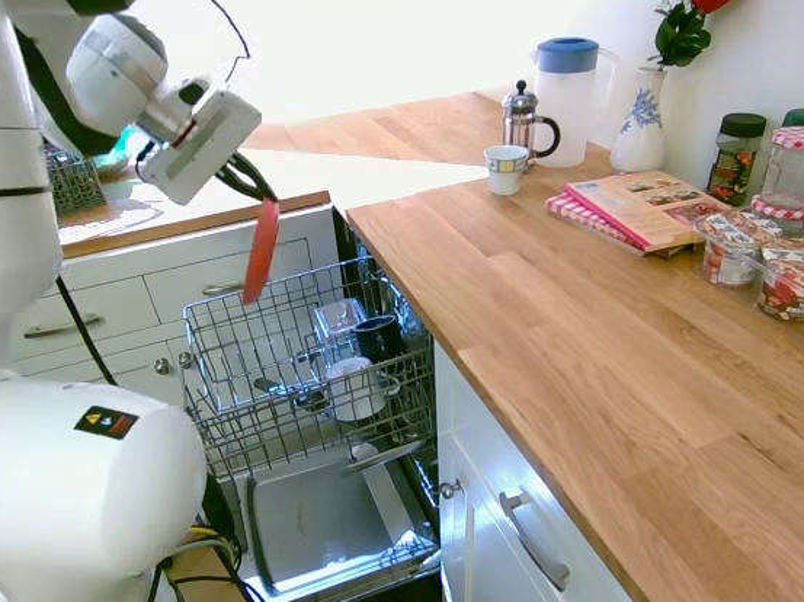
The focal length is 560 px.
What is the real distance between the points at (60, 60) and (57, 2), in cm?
23.6
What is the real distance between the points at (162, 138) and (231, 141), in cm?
9.5
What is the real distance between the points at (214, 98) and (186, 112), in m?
0.04
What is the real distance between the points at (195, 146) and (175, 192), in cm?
8.2
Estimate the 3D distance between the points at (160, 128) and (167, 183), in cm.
9.5
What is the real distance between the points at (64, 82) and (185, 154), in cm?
26.8
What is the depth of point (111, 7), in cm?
35.4
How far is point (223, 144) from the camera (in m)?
0.83
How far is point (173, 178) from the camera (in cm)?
85.1
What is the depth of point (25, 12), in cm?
34.7
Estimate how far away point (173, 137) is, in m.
0.81
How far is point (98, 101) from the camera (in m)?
0.66
